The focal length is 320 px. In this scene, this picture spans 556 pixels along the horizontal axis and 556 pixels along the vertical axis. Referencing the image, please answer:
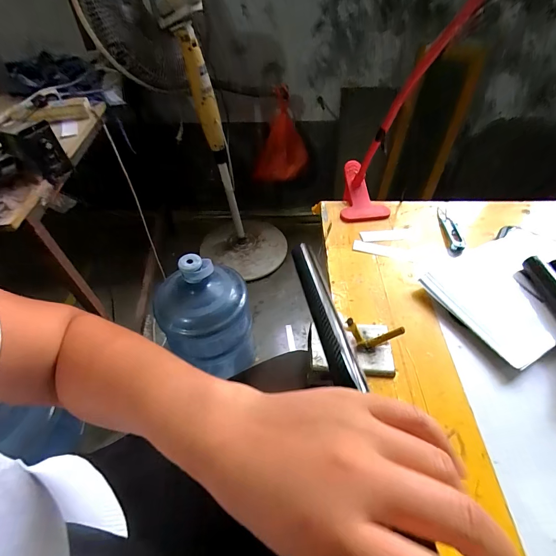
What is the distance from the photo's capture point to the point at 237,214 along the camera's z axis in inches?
54.16

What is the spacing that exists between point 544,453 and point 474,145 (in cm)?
155.1

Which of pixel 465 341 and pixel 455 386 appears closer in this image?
pixel 455 386

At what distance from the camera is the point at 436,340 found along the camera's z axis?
0.338m

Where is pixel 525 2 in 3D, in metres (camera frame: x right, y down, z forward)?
(0.785, -0.874, 1.022)

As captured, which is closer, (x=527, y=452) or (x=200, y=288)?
(x=527, y=452)

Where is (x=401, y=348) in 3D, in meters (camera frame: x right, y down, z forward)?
(0.129, 0.073, 0.336)

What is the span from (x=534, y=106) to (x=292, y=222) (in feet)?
3.486

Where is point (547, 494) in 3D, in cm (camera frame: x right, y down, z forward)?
(20.7, 16.7, 24.7)

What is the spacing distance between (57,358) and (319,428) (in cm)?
22.3

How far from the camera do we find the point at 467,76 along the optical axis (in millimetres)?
1212

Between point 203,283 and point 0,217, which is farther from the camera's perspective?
point 203,283

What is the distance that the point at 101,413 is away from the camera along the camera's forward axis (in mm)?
246

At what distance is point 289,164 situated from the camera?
1.451 metres

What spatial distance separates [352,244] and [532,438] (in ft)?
0.887

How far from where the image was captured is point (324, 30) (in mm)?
1139

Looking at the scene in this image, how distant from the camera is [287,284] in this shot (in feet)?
4.393

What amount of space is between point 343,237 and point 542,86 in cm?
134.5

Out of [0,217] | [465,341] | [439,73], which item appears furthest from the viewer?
[439,73]

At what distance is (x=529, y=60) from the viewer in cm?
115.5

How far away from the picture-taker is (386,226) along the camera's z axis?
464 mm

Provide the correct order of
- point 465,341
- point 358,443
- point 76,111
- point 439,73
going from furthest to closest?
point 439,73, point 76,111, point 465,341, point 358,443

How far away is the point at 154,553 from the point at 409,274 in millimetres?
410
